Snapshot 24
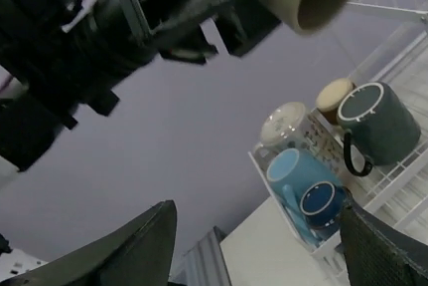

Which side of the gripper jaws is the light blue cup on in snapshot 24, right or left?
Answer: right
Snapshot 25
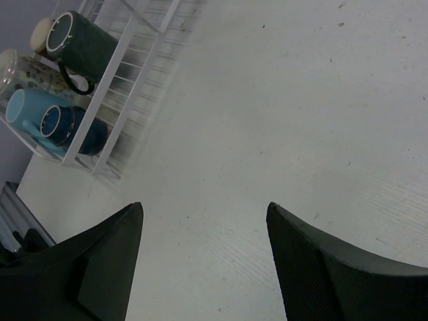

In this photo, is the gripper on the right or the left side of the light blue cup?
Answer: right
